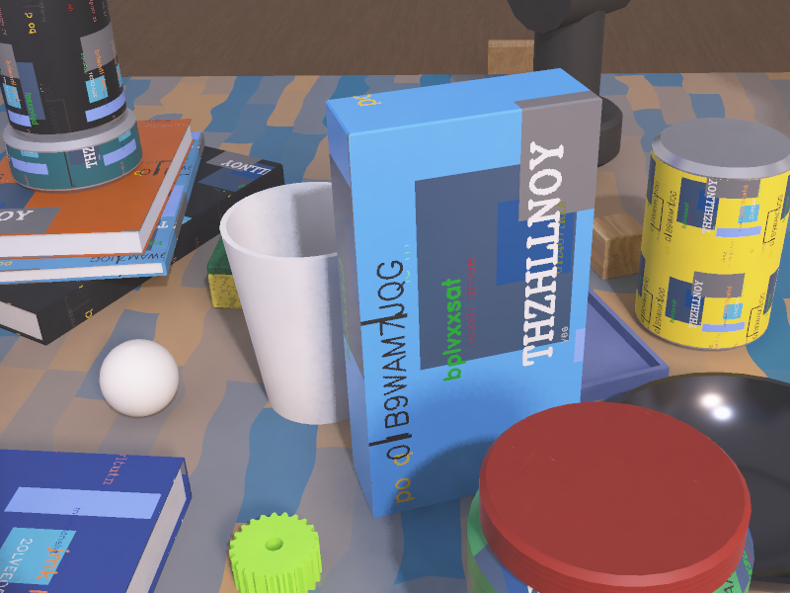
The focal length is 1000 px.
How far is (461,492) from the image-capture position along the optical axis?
458 millimetres

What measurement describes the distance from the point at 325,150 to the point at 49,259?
0.892 feet

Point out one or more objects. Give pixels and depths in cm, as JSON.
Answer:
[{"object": "can", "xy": [713, 232], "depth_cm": 51.0}]

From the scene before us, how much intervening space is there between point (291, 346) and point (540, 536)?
225mm

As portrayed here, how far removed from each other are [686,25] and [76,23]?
3.75 metres

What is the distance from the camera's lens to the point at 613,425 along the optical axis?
0.32 meters

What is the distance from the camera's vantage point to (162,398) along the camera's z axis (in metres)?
0.51

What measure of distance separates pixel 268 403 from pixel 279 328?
68 mm

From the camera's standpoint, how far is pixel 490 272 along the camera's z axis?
1.314 ft

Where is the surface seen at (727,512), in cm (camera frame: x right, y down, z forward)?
(9.3, 6.1, 28.1)

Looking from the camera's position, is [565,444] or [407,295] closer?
[565,444]

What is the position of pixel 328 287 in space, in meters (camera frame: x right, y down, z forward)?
(-0.030, -0.004, 0.457)

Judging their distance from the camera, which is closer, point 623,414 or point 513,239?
point 623,414

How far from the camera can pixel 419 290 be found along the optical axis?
0.40 m

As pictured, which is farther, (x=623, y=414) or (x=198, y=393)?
(x=198, y=393)

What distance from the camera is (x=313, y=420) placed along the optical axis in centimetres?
50.8

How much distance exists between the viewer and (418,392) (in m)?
0.42

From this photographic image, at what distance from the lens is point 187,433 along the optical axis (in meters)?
0.51
